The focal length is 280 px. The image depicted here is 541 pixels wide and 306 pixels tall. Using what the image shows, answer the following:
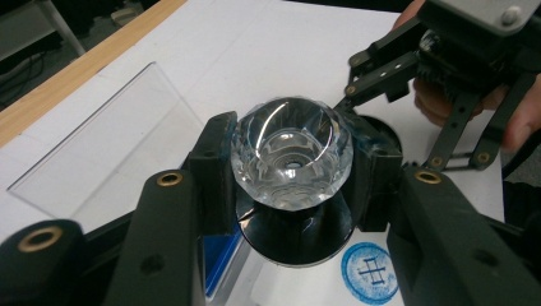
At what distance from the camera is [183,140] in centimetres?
29.9

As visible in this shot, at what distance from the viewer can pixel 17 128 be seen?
13.94 inches

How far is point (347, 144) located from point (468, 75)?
0.118 meters

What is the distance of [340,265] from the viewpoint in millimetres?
209

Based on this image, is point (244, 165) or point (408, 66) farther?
point (408, 66)

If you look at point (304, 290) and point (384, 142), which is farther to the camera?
point (304, 290)

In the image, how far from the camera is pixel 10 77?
1.605 m

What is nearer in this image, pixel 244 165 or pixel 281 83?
pixel 244 165

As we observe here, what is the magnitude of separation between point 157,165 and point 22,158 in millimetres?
158

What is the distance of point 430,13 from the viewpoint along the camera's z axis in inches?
5.50

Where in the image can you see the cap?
(384, 131)

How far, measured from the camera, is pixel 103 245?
6.9cm

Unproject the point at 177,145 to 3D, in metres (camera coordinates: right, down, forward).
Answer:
(-0.099, -0.008, 0.296)

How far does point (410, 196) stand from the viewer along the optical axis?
0.072 metres

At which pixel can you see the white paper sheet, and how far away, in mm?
[306,287], 202 mm

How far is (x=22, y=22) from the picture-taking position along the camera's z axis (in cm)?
133.7

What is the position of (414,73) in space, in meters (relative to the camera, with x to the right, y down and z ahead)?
(0.097, -0.055, 0.187)

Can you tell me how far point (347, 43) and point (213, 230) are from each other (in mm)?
375

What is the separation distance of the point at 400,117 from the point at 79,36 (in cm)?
213.2
